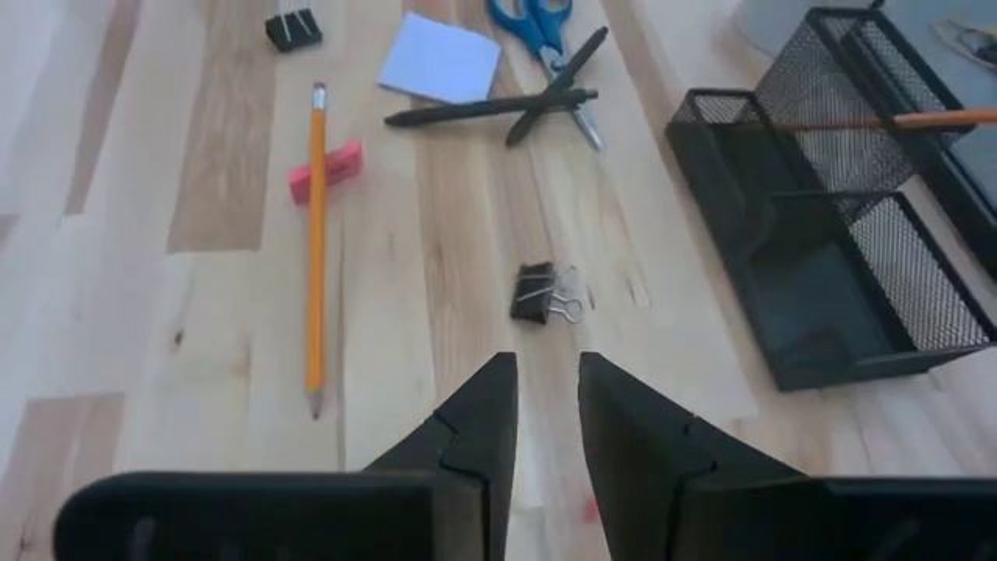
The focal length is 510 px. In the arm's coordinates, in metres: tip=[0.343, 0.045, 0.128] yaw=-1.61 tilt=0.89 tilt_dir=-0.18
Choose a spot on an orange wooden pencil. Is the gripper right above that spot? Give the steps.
Orange wooden pencil: at (317, 212)
Where the gripper would land: (467, 475)
Offset right in the picture ≈ -0.087 m
Offset up in the picture ≈ 0.126 m
Picture right, in the arm's axes = (cos(yaw), sin(yaw)) = (cos(-1.61), sin(-1.61)) = (-0.039, -0.999)
Picture up, in the arm's axes = (-sin(yaw), cos(yaw)) = (0.999, -0.039)
Move = offset right * picture right + offset up * picture up = -0.087 * (-0.039, -0.999) + 0.126 * (0.999, -0.039) = (0.129, 0.082) m
Goal = tip + move = (0.343, 0.045) + (0.129, 0.082) = (0.472, 0.127) m
Distance to move = sqrt(0.129^2 + 0.082^2) = 0.153 m
Lined up (within 0.02 m)? 0.153 >= 0.02, so no
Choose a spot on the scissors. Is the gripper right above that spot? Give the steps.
Scissors: at (535, 28)
Where the gripper would land: (467, 475)
Offset right in the picture ≈ 0.041 m
Offset up in the picture ≈ 0.333 m
Picture right, in the arm's axes = (cos(yaw), sin(yaw)) = (cos(-1.61), sin(-1.61)) = (-0.039, -0.999)
Picture up, in the arm's axes = (-sin(yaw), cos(yaw)) = (0.999, -0.039)
Move = offset right * picture right + offset up * picture up = 0.041 * (-0.039, -0.999) + 0.333 * (0.999, -0.039) = (0.331, -0.054) m
Goal = tip + move = (0.343, 0.045) + (0.331, -0.054) = (0.674, -0.009) m
Distance to move = sqrt(0.331^2 + (-0.054)^2) = 0.335 m
Lined up (within 0.02 m)? 0.335 >= 0.02, so no
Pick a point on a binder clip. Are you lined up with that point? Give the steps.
Binder clip: at (541, 296)
Where the gripper would land: (467, 475)
Offset right in the picture ≈ 0.035 m
Offset up in the picture ≈ 0.092 m
Picture right, in the arm's axes = (cos(yaw), sin(yaw)) = (cos(-1.61), sin(-1.61)) = (-0.039, -0.999)
Picture up, in the arm's axes = (-sin(yaw), cos(yaw)) = (0.999, -0.039)
Move = offset right * picture right + offset up * picture up = 0.035 * (-0.039, -0.999) + 0.092 * (0.999, -0.039) = (0.091, -0.039) m
Goal = tip + move = (0.343, 0.045) + (0.091, -0.039) = (0.434, 0.006) m
Distance to move = sqrt(0.091^2 + (-0.039)^2) = 0.099 m
Lined up (within 0.02 m)? 0.099 >= 0.02, so no
